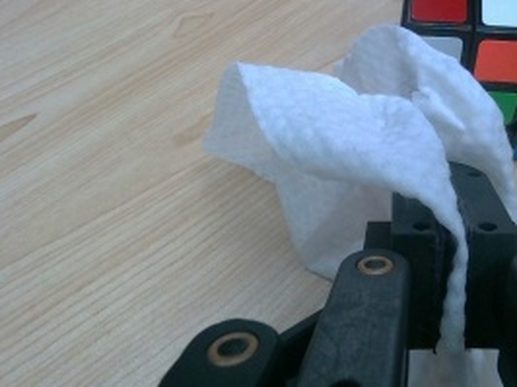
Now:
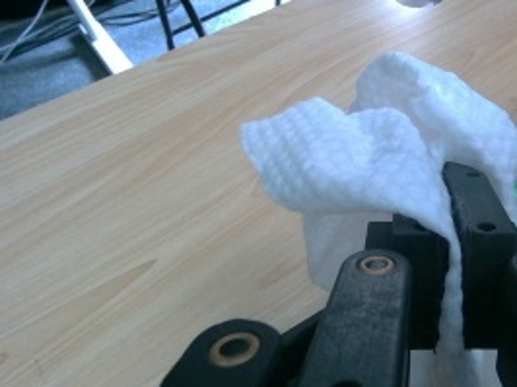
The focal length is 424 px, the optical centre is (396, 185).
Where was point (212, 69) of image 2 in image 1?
out of view
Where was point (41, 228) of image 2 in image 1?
out of view
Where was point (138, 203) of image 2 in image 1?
[17, 46]
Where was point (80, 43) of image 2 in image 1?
out of view
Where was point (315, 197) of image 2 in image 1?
moved
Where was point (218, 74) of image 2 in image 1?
out of view
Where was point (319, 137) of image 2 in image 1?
moved
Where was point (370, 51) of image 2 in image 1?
out of view
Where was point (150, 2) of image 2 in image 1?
out of view
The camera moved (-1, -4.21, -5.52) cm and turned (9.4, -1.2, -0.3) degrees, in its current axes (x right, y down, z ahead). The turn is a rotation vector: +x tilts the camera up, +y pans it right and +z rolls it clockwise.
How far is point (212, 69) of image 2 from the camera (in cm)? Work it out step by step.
In image 1: out of view, so can't triangulate
Depth ≈ 34.5 cm
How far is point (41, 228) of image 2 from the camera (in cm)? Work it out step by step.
In image 1: out of view, so can't triangulate
Depth ≈ 24.6 cm
